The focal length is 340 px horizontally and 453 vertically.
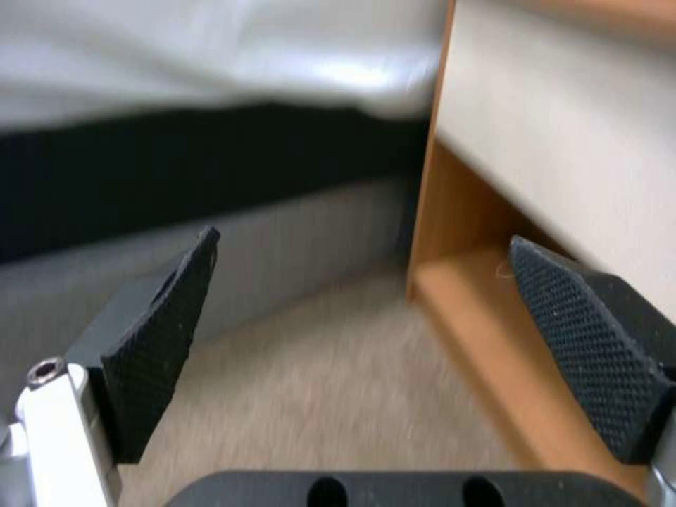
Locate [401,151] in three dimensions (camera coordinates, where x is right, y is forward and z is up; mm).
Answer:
(100, 554, 124)

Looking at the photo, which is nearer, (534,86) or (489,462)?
(534,86)

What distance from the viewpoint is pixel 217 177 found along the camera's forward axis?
17.60 inches

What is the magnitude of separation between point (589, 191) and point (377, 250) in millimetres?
399

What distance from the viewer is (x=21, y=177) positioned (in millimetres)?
357

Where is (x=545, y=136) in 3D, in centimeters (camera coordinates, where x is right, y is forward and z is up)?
(19.6, 32.2, 8.3)

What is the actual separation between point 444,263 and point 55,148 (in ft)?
1.83

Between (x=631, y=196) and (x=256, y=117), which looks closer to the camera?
(x=631, y=196)

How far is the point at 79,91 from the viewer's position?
1.062 feet

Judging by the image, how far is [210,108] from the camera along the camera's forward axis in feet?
1.31

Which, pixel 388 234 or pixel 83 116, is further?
pixel 388 234

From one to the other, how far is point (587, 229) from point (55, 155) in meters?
0.53

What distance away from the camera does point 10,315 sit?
404mm

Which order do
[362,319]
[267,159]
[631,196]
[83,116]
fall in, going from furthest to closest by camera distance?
[362,319]
[267,159]
[83,116]
[631,196]

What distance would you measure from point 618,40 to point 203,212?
1.485ft

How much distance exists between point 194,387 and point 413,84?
456 millimetres

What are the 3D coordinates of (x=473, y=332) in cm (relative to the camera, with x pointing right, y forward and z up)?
(20.1, 50.8, -9.0)

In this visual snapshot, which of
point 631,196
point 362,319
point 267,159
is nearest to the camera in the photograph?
point 631,196

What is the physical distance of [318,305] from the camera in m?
0.62

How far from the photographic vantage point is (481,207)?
0.59 m

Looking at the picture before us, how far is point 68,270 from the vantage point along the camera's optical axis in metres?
0.41

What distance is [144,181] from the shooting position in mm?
410

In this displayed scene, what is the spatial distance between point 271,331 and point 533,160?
0.43 metres
